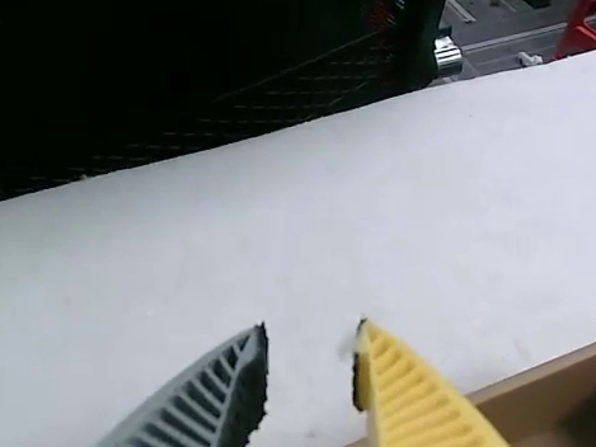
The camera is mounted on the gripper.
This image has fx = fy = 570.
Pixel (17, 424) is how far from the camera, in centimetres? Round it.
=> 25
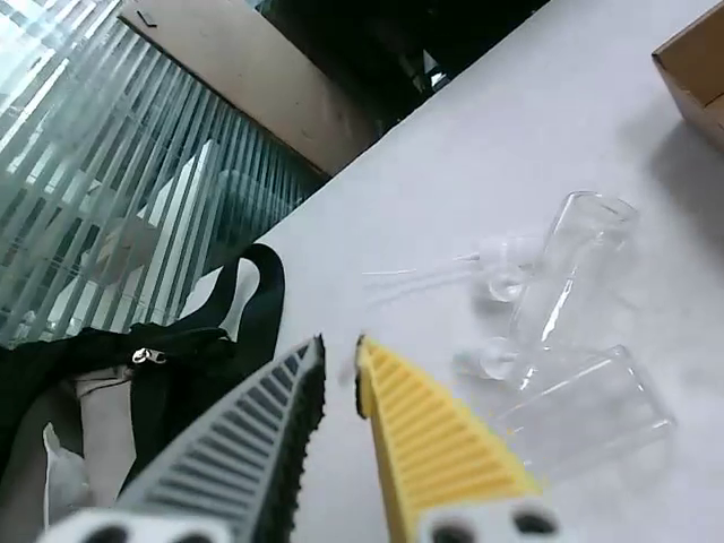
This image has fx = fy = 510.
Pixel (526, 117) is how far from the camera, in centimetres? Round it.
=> 42
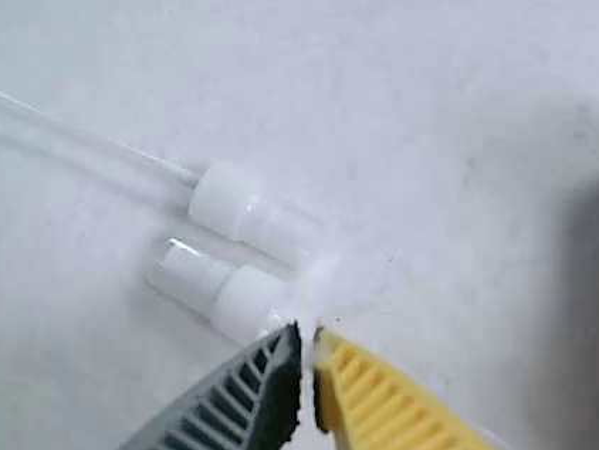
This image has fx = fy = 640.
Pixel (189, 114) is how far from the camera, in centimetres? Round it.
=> 26
